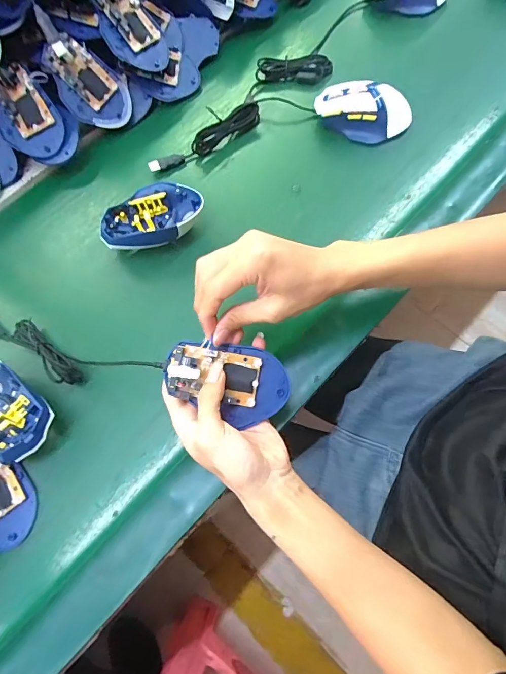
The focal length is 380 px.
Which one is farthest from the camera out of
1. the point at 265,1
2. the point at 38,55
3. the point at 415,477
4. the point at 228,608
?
the point at 228,608

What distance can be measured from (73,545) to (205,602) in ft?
2.464

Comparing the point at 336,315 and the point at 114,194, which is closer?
the point at 336,315

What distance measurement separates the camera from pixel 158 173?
48.5cm

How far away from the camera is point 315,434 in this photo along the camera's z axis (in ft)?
1.878

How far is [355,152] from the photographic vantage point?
0.491 meters

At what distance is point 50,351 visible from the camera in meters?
0.392

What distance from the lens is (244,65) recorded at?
0.549 metres

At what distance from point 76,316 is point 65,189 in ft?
0.580

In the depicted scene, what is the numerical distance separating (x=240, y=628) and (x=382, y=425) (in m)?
0.770

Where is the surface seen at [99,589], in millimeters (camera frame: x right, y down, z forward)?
(-138, 227, 338)

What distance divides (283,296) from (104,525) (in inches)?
10.72

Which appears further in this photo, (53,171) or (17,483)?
(53,171)

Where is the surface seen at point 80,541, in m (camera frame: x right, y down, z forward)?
(-0.161, 0.191, 0.351)

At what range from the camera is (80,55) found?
1.510 ft

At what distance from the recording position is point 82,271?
46.0 cm

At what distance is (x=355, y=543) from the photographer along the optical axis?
0.314m

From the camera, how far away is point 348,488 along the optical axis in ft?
1.480

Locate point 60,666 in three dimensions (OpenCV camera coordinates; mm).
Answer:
(-164, 280, 319)

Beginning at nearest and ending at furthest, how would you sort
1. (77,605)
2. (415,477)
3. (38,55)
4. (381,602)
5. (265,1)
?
(381,602) → (77,605) → (415,477) → (38,55) → (265,1)

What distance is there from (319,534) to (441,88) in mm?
769

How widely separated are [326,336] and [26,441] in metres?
0.312
